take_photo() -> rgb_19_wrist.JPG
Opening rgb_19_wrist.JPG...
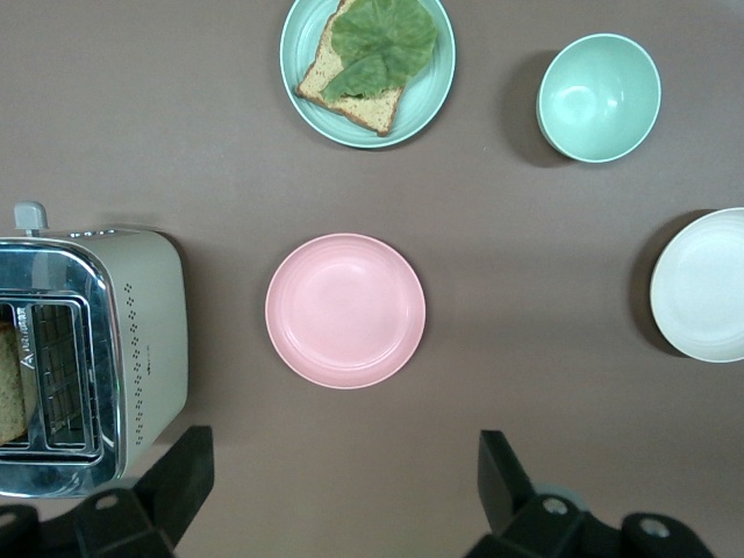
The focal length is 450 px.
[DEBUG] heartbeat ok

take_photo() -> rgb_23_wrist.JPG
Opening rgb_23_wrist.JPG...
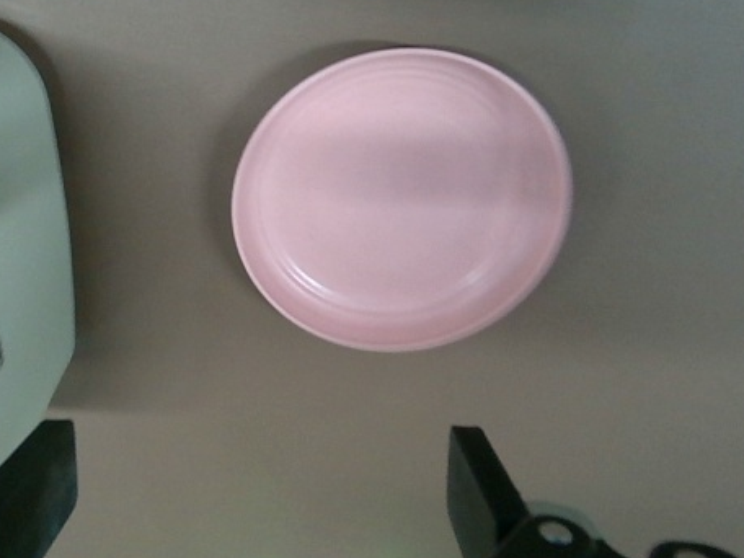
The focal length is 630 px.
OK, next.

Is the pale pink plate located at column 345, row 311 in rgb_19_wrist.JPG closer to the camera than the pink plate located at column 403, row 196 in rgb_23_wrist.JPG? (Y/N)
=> N
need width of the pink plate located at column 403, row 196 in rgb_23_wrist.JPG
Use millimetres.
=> 202mm
